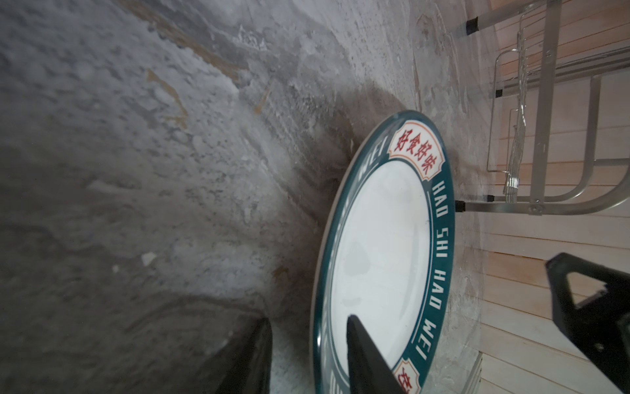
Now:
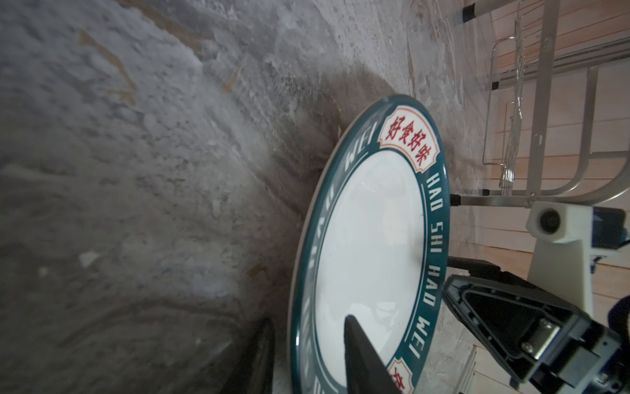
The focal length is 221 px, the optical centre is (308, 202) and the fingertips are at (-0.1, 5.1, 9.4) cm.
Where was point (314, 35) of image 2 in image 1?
[330, 58]
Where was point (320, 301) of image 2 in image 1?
[335, 300]
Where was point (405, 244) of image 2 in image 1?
[411, 248]
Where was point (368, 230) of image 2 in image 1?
[378, 235]
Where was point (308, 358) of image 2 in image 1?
[325, 352]
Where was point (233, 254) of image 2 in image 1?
[260, 257]
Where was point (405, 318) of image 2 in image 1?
[411, 320]
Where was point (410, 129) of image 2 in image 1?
[417, 141]
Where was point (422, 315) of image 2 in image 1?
[428, 317]
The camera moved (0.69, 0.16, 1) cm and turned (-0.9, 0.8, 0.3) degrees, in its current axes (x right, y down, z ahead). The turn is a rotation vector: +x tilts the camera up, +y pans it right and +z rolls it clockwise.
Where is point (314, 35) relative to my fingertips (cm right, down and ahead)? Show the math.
Match in image 1: (330, 58)
Lens distortion: small
With the camera's turn undone = (330, 58) rotated by (0.9, -0.8, -0.3) degrees = (326, 53)
Parallax in y = 53 − 35 = 18 px
Pixels from centre = 53 − 202 = -149 px
Depth = (focal length × move down − pixels from centre × move ahead) ÷ parallax = (221 × 0.16 − (-149) × 1) ÷ 18 = (35.36 − (-149)) ÷ 18 = 184.36 ÷ 18 = 10.2 cm
Right of the camera ≈ 0.3 cm
Down from the camera ≈ -7.2 cm
From the fingertips = (right, down, depth) − fingertips = (0.3, -7.2, 10.2) − (-0.1, 5.1, 9.4) = (0.4, -12.3, 0.8) cm
Between the fingers? no
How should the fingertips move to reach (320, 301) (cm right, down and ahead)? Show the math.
Match in image 1: (335, 300)
Lens distortion: small
With the camera's turn undone = (335, 300) rotated by (0.9, -0.8, -0.3) degrees = (332, 296)
Parallax in x = 332 − 320 = 12 px
Pixels from centre = 332 − 308 = 24 px
Depth = (focal length × move right − pixels from centre × move ahead) ÷ parallax = (221 × 0.69 − 24 × 1) ÷ 12 = (152.49 − 24) ÷ 12 = 128.49 ÷ 12 = 10.7 cm
Right of the camera ≈ 0.6 cm
Down from the camera ≈ 4.4 cm
From the fingertips = (right, down, depth) − fingertips = (0.6, 4.4, 10.7) − (-0.1, 5.1, 9.4) = (0.7, -0.7, 1.3) cm
Between the fingers? maybe
